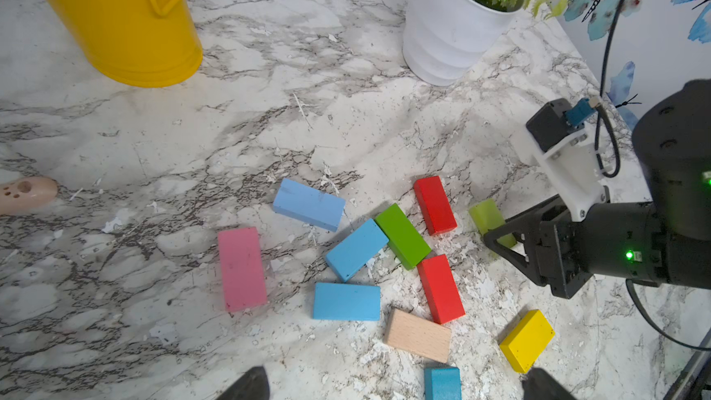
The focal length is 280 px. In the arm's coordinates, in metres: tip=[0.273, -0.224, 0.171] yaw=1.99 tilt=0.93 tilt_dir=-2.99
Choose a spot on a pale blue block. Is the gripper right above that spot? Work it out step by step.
Pale blue block: at (301, 203)
Going straight down, the gripper lands at: (329, 362)
Offset right in the image ≈ -0.040 m
Offset up in the image ≈ 0.125 m
Image right, in the arm's axes = (cos(yaw), sin(yaw)) = (cos(1.99), sin(1.99)) = (-0.407, 0.913)
Image up, in the arm's axes = (-sin(yaw), cos(yaw)) = (-0.913, -0.407)
Move = offset right × image right + offset up × image up = -0.040 × (-0.407, 0.913) + 0.125 × (-0.913, -0.407) = (-0.098, -0.087) m
New position = tip + move = (0.273, -0.224) + (-0.098, -0.087) = (0.175, -0.311) m
Length of the move = √((-0.098)² + (-0.087)²) = 0.131 m
Lined up (within 0.02 m)? 0.131 ≥ 0.02, so no
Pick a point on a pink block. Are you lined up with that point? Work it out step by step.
Pink block: at (241, 269)
Going straight down, the gripper lands at: (329, 362)
Offset right in the image ≈ -0.078 m
Offset up in the image ≈ 0.063 m
Image right, in the arm's axes = (cos(yaw), sin(yaw)) = (cos(1.99), sin(1.99)) = (-0.407, 0.913)
Image up, in the arm's axes = (-sin(yaw), cos(yaw)) = (-0.913, -0.407)
Move = offset right × image right + offset up × image up = -0.078 × (-0.407, 0.913) + 0.063 × (-0.913, -0.407) = (-0.026, -0.097) m
New position = tip + move = (0.273, -0.224) + (-0.026, -0.097) = (0.247, -0.321) m
Length of the move = √((-0.026)² + (-0.097)²) = 0.100 m
Lined up (within 0.02 m)? 0.100 ≥ 0.02, so no
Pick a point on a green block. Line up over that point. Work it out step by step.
Green block: at (408, 243)
Going straight down, the gripper lands at: (329, 362)
Offset right in the image ≈ 0.065 m
Offset up in the image ≈ 0.100 m
Image right, in the arm's axes = (cos(yaw), sin(yaw)) = (cos(1.99), sin(1.99)) = (-0.407, 0.913)
Image up, in the arm's axes = (-sin(yaw), cos(yaw)) = (-0.913, -0.407)
Move = offset right × image right + offset up × image up = 0.065 × (-0.407, 0.913) + 0.100 × (-0.913, -0.407) = (-0.118, 0.019) m
New position = tip + move = (0.273, -0.224) + (-0.118, 0.019) = (0.155, -0.205) m
Length of the move = √((-0.118)² + 0.019²) = 0.120 m
Already lined up (within 0.02 m)? 0.120 ≥ 0.02, so no
